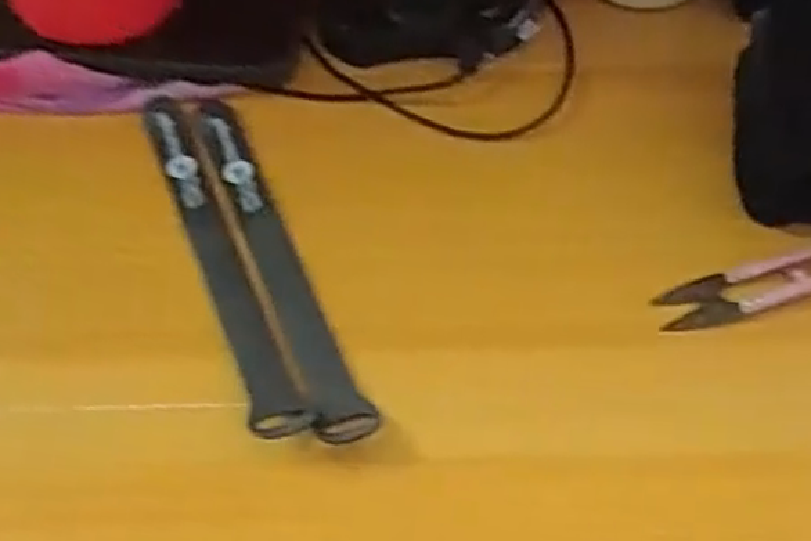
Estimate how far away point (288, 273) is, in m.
0.419
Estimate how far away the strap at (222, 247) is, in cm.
42.2
